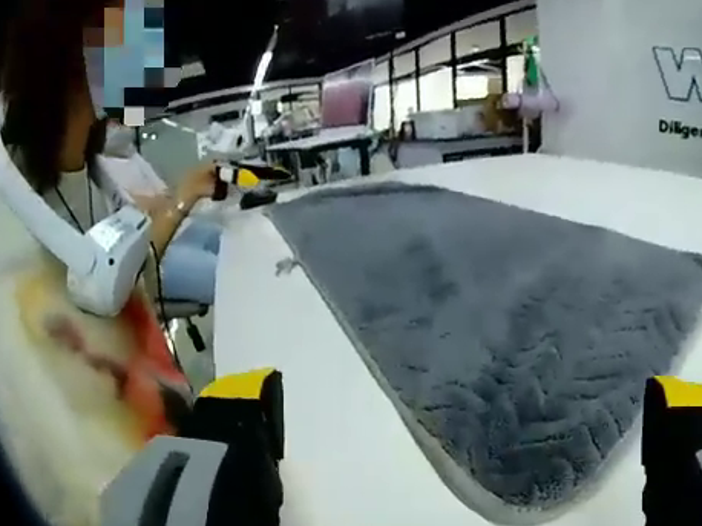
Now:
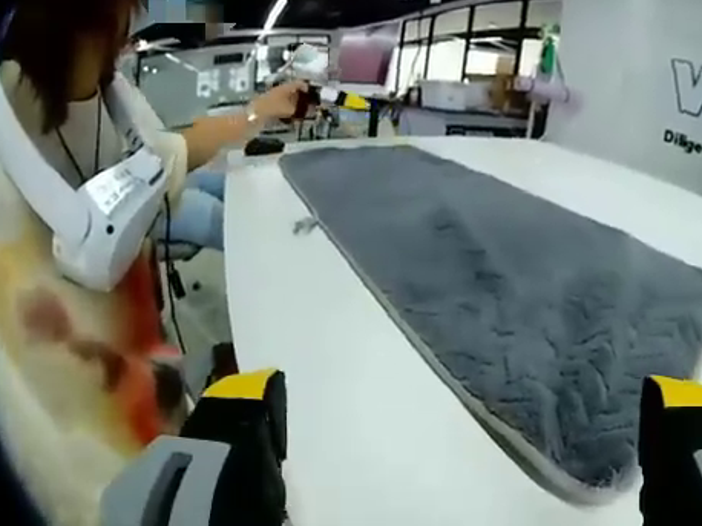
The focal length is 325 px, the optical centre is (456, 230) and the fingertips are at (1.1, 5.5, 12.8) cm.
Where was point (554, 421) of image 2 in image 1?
[478, 430]
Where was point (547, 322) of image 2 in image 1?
[495, 329]
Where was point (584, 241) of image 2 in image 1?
[557, 243]
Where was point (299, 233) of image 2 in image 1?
[281, 273]
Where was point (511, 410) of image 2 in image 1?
[432, 417]
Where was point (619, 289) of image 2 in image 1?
[588, 286]
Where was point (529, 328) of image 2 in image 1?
[474, 337]
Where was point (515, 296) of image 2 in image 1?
[467, 306]
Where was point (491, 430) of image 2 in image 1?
[418, 439]
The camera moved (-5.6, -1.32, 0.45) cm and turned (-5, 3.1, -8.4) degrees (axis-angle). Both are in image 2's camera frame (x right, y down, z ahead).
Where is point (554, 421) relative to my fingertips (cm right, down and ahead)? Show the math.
In image 1: (478, 430)
Lens distortion: too large to triangulate
Estimated depth: about 13.7 cm
Right of the camera: about 4.9 cm
Down from the camera: about 9.5 cm
From the fingertips = (right, down, depth) - fingertips = (4.9, 9.5, 13.7) - (1.1, 5.5, 12.8) = (3.8, 4.0, 0.9) cm
Would the fingertips close on that exact spot? no
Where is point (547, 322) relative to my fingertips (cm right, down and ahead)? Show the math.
In image 1: (495, 329)
Lens distortion: small
With the camera's turn undone = (495, 329) rotated by (5, -3.1, 8.4) degrees = (464, 302)
Parallax in x = 464 - 547 = -83 px
Pixels from centre = 464 - 456 = 8 px
Depth = (focal length * move right - pixels from centre * move ahead) / parallax = (325 * (-5.6) - 8 * 0.45) / (-83) = (-1820 - 3.6) / (-83) = -1823.6 / (-83) = 22.0 cm
Right of the camera: about 6.5 cm
Down from the camera: about 6.6 cm
From the fingertips = (right, down, depth) - fingertips = (6.5, 6.6, 22.0) - (1.1, 5.5, 12.8) = (5.4, 1.1, 9.2) cm
Would the fingertips close on that exact spot? no
